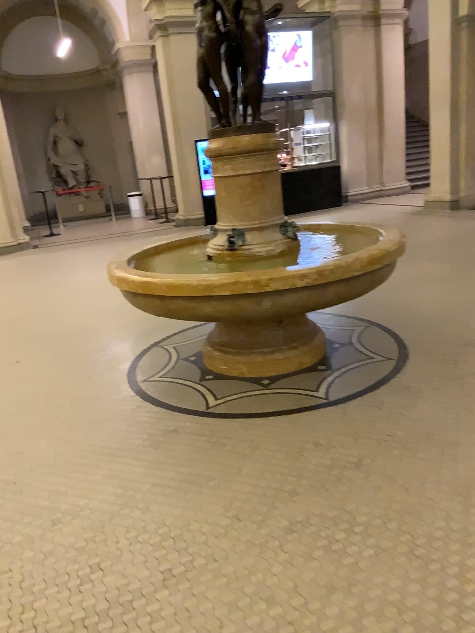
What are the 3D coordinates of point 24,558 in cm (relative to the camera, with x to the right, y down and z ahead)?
(-81, 95, 200)

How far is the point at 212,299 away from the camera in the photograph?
8.97 feet

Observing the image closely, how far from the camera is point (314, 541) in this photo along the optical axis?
6.28 ft

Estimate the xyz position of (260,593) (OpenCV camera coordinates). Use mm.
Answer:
(76, 927, 1713)

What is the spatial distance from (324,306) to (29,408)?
194cm

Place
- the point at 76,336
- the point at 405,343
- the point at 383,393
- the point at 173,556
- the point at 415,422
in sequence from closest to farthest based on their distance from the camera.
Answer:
the point at 173,556
the point at 415,422
the point at 383,393
the point at 405,343
the point at 76,336

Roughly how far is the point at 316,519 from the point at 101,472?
3.51ft

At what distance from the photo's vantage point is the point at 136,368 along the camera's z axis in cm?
373

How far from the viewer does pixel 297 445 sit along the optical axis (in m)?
2.56

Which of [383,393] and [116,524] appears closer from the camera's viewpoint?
[116,524]

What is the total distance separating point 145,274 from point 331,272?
1110 millimetres

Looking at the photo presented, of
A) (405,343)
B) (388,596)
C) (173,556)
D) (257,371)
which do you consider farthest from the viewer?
(405,343)

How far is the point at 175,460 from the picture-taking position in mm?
2553

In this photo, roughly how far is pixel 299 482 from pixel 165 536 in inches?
24.0

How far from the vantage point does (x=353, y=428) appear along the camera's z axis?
2.65 meters

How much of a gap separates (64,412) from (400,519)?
2063 mm

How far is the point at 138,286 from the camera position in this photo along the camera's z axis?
9.61 feet

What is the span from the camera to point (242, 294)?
268 centimetres

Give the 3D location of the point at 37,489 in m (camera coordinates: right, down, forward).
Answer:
(-0.92, 0.83, 2.43)

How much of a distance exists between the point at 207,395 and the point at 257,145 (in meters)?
1.56

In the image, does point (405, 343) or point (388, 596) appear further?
point (405, 343)

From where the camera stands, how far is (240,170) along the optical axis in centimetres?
325

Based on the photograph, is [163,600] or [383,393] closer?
[163,600]
